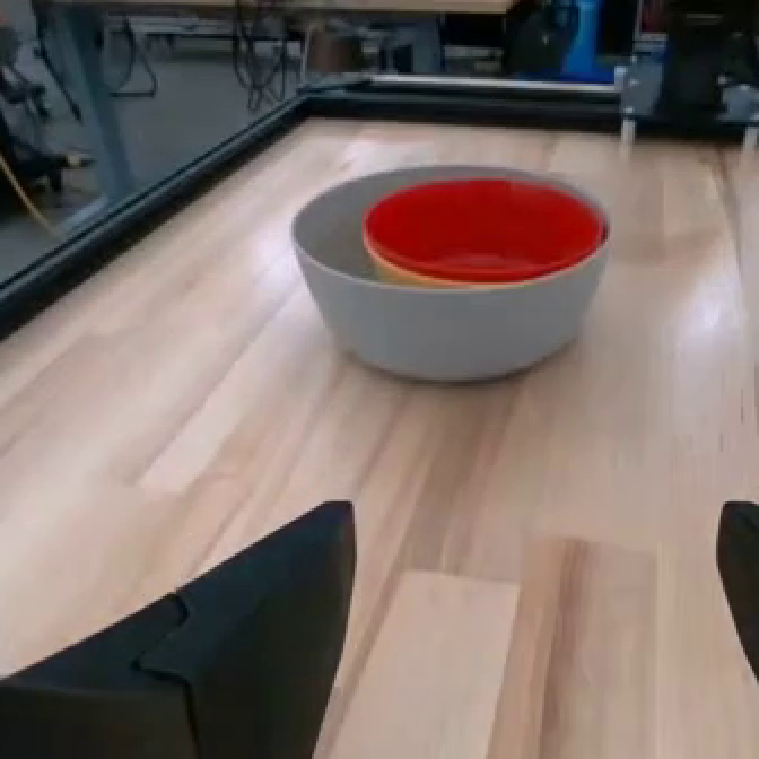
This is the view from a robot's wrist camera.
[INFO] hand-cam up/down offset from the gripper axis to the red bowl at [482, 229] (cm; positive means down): -1.3
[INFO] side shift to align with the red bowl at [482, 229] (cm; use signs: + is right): -0.8
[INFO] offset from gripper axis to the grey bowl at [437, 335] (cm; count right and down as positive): -2.8, 2.1
